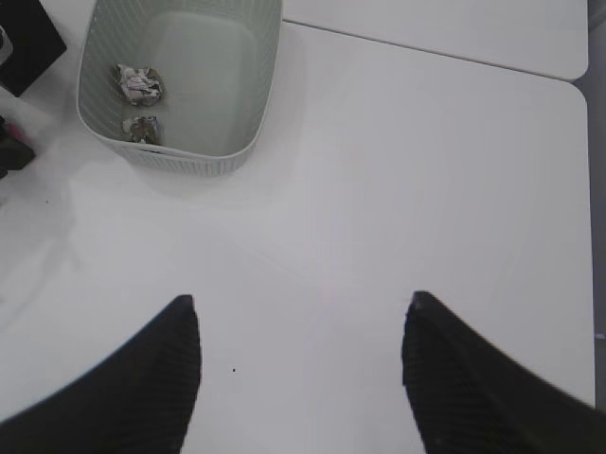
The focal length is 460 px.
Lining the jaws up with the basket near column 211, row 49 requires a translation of 3.4 in left and 0.9 in up.
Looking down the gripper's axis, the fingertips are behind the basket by 16.9 in.
